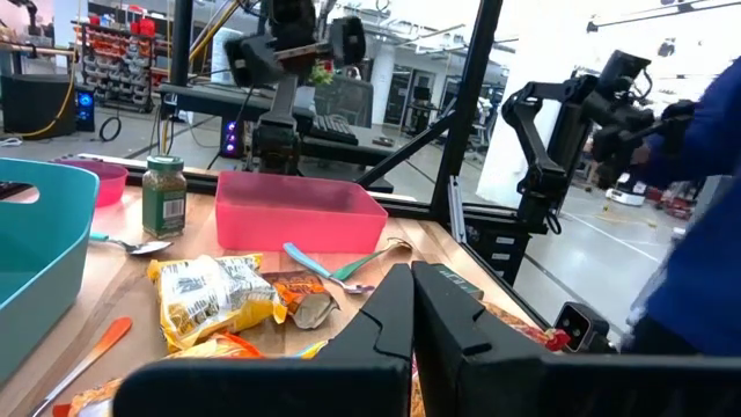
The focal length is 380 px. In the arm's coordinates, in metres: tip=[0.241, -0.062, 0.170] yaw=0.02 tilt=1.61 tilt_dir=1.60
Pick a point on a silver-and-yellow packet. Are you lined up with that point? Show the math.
Silver-and-yellow packet: pixel (214, 298)
Where the gripper would land, going straight down: below the picture
Error right in the picture ≈ -0.126 m
Error up in the picture ≈ 0.192 m
Picture right, in the arm's axes = (cos(yaw), sin(yaw)) = (cos(0.02), sin(0.02)) = (1.000, 0.020)
Picture up, in the arm's axes = (-sin(yaw), cos(yaw)) = (-0.020, 1.000)
Move = error right × picture right + error up × picture up = -0.126 × (1.000, 0.020) + 0.192 × (-0.020, 1.000) = (-0.130, 0.189) m
New position = tip + move = (0.241, -0.062) + (-0.130, 0.189) = (0.111, 0.127) m
Length of the move = √((-0.130)² + 0.189²) = 0.229 m
Lined up (within 0.02 m)? 0.229 ≥ 0.02, so no
